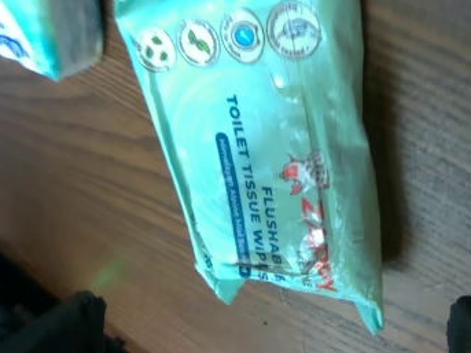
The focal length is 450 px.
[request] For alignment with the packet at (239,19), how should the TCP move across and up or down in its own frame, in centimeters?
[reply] 1 cm to the left and 6 cm up
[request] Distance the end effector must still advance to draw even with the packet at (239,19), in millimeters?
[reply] 43 mm
